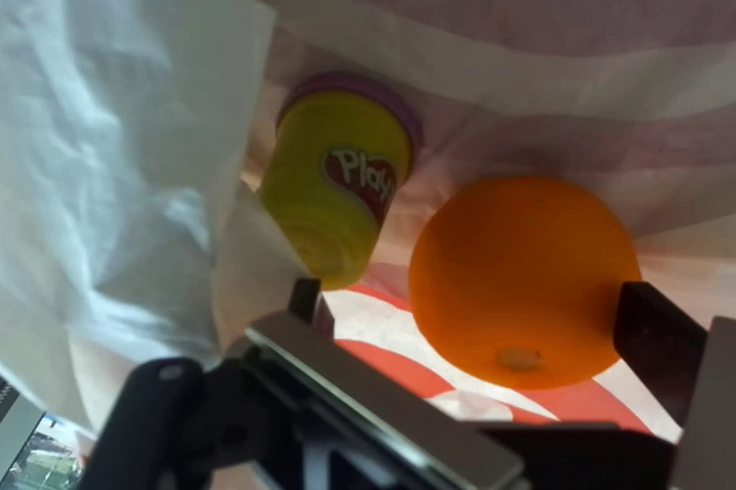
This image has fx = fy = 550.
Input: Is the orange fruit seen at (518,271) less wide than 10 centimeters?
Output: Yes.
Input: Given the orange fruit seen at (518,271), is the yellow Play-Doh tub seen at (337,185) left or right of it in the image?
Output: Left.
Input: As seen in the frame, should the yellow Play-Doh tub seen at (337,185) be carried up or down to reach the orange fruit seen at (518,271)?
Output: Down.
